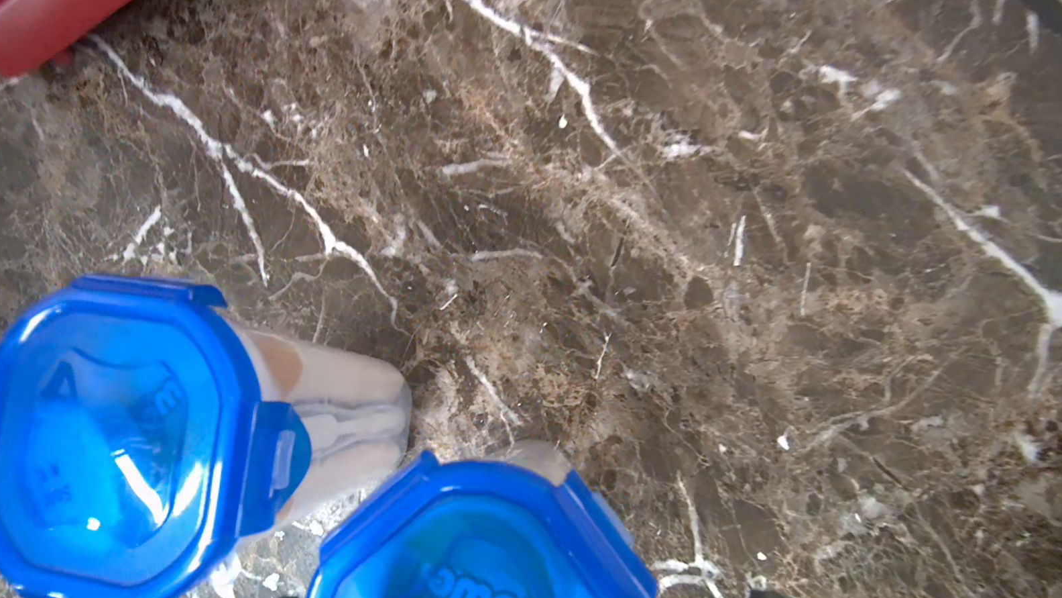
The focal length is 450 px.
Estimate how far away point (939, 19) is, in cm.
24.5
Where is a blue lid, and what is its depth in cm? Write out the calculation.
Position in the image: (119, 491)
Edges: (32, 307), (199, 578)
Size in the image = √((199 − 32)² + (578 − 307)²) = 318 px
Real size ≈ 8.6 cm
Depth = focal length × real size ÷ size in the image = 450 × 8.6 ÷ 318 = 12.2 cm
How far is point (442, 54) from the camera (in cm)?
27.5
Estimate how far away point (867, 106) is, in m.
0.246
